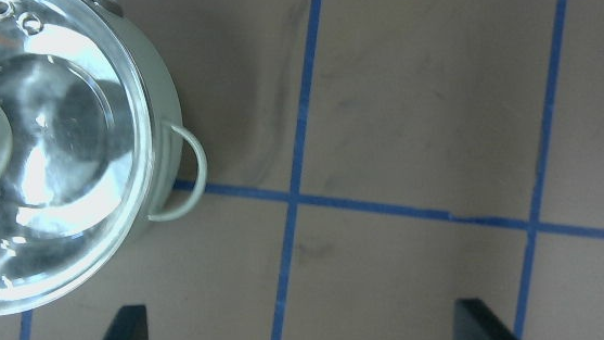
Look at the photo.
fingertip distance (the lid) (cm): 28.3
